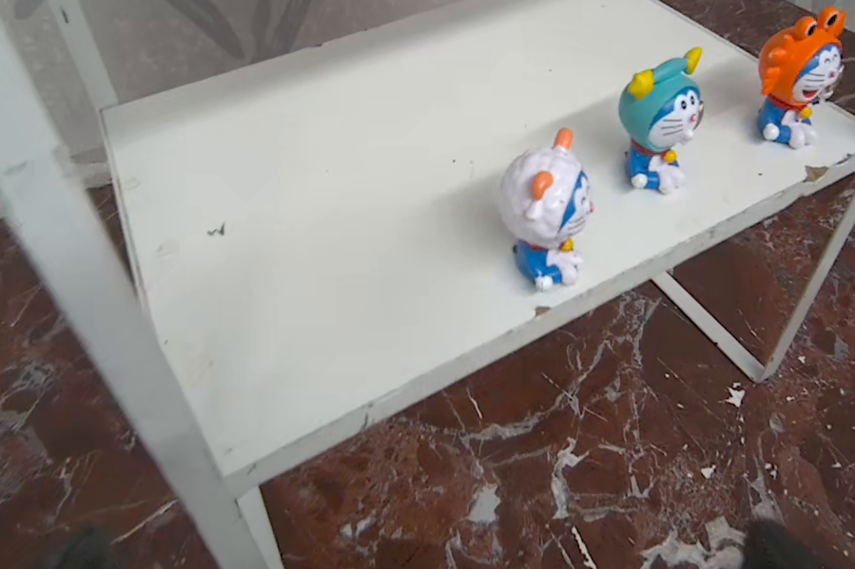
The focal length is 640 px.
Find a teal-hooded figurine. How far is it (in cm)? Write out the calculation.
Position in the image: (661, 100)
Opposite edges: (660, 63), (662, 193)
Span in the image = sqrt((662 - 660)^2 + (193 - 63)^2) = 130 px
Physical span: about 4.9 cm
Depth = focal length * physical span / span in the image = 640 * 4.9 / 130 = 24.1 cm
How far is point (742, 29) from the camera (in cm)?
65.2
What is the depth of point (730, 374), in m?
0.378
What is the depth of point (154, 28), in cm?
52.8
